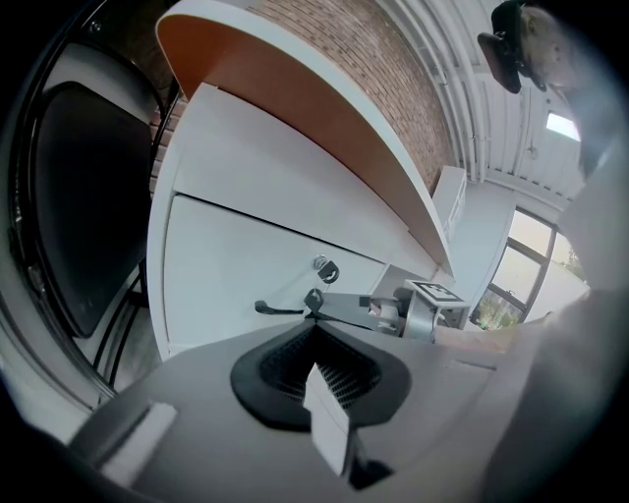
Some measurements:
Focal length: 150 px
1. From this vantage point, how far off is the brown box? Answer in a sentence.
I can't spot any brown box.
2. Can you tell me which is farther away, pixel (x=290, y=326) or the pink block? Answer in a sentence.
This image doesn't seem to have a pink block in it.
